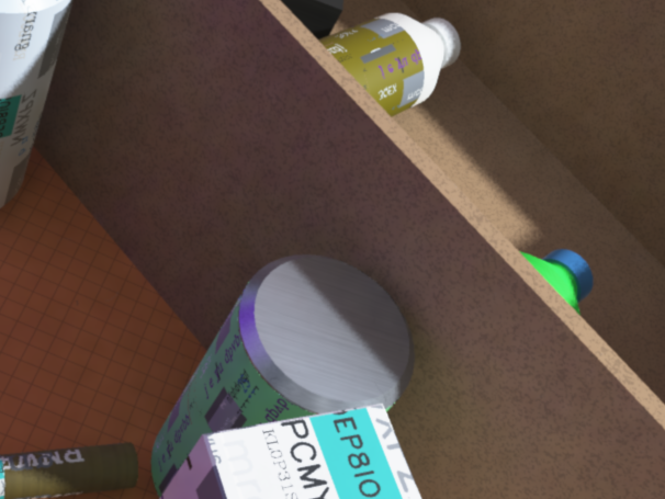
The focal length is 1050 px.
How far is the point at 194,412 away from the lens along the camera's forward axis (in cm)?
38.9

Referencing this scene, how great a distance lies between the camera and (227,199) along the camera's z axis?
1.410 feet

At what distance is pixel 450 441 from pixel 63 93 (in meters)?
0.234

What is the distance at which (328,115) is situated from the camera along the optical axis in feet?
1.222

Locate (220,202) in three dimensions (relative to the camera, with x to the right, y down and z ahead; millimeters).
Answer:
(-46, -19, 434)

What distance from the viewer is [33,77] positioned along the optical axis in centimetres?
41.6

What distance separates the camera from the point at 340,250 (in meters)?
0.396

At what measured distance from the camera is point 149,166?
1.499 feet

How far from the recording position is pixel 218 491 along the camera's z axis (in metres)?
0.267

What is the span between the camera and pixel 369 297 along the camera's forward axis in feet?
1.237

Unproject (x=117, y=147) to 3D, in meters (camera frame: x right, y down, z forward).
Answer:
(-0.095, -0.045, 0.467)

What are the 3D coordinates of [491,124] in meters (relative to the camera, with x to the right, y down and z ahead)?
(0.100, -0.079, 0.663)

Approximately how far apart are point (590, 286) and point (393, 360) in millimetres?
216

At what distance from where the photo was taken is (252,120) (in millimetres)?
400
